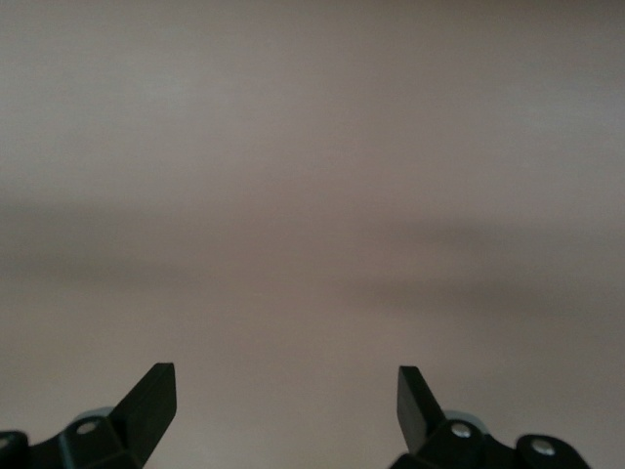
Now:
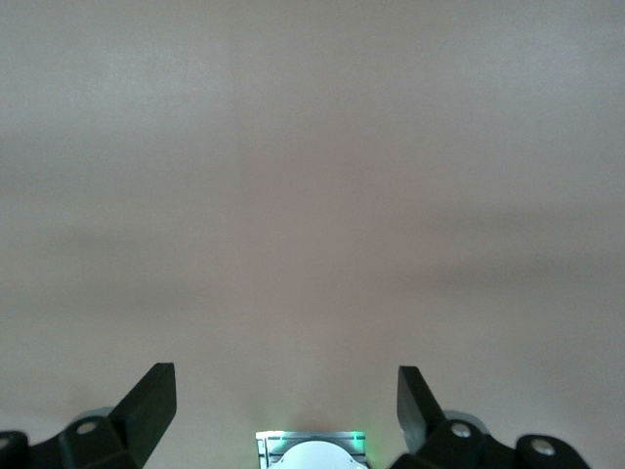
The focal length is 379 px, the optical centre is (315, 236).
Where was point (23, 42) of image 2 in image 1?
[156, 107]
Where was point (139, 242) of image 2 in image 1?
[237, 320]
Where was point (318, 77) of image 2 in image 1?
[461, 177]
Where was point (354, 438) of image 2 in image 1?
out of view
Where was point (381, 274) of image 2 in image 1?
[491, 381]
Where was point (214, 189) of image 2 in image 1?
[329, 275]
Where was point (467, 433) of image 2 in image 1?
on the gripper
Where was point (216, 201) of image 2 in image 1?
[329, 288]
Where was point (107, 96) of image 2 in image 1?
[233, 169]
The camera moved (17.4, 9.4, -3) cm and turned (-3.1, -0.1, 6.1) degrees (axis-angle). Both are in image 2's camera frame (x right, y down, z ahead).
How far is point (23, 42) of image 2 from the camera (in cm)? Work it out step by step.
Same point in image 1: (156, 107)
Lens distortion: small
With the camera's turn undone = (156, 107) rotated by (3.1, 0.1, -6.1) degrees = (140, 102)
Parallax in x = 140 − 23 = 117 px
Pixels from centre = 140 − 315 = -175 px
Depth = (focal length × move right − pixels from centre × move ahead) ÷ parallax = (379 × 17.4 − (-175) × (-3)) ÷ 117 = (6594.6 − 525) ÷ 117 = 6069.6 ÷ 117 = 51.9 cm
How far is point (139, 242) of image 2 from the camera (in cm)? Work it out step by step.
Same point in image 1: (237, 320)
Lens distortion: small
With the camera's turn undone = (237, 320) rotated by (3.1, 0.1, -6.1) degrees = (247, 306)
Parallax in x = 247 − 139 = 108 px
Pixels from centre = 247 − 315 = -68 px
Depth = (focal length × move right − pixels from centre × move ahead) ÷ parallax = (379 × 17.4 − (-68) × (-3)) ÷ 108 = (6594.6 − 204) ÷ 108 = 6390.6 ÷ 108 = 59.2 cm
